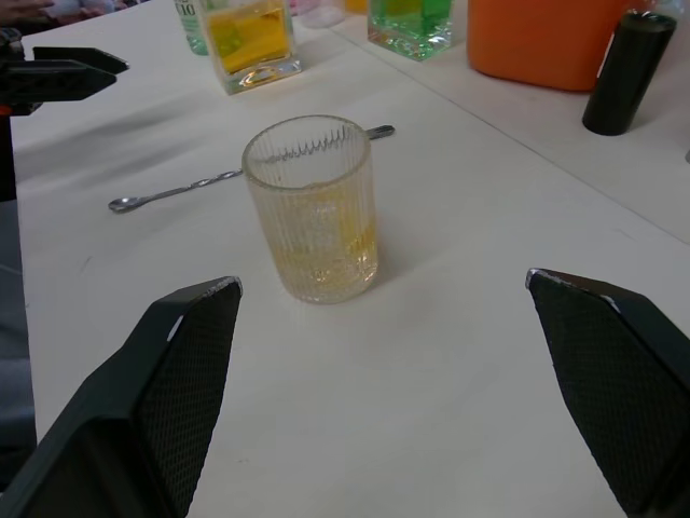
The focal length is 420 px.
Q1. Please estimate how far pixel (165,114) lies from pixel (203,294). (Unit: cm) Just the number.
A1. 43

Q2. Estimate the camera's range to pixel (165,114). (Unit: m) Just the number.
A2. 0.44

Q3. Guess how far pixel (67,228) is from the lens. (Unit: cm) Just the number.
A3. 33

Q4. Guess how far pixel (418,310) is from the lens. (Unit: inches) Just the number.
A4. 10

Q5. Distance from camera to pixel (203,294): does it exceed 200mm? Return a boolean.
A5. False

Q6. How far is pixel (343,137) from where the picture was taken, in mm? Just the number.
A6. 241

